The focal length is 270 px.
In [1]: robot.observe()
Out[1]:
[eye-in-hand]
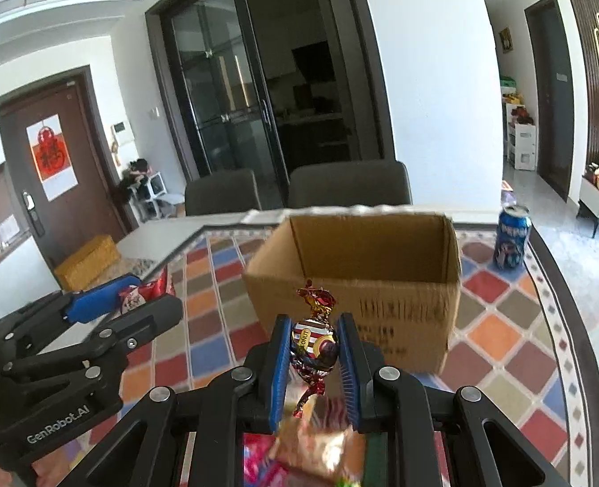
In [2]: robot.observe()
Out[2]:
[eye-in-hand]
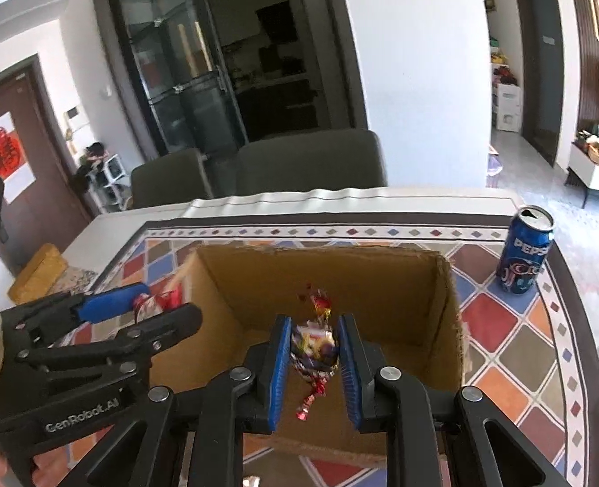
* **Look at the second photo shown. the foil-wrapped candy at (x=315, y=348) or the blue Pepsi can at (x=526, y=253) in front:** the foil-wrapped candy
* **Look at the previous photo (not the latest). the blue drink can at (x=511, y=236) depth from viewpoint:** 35.1 centimetres
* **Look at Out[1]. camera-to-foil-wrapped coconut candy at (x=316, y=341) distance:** 10.6 centimetres
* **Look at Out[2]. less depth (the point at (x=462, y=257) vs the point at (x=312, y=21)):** the point at (x=462, y=257)
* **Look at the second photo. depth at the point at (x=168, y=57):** 125.9 centimetres
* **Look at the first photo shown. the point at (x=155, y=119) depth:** 179.7 centimetres
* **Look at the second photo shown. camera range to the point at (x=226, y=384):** 7.0 centimetres
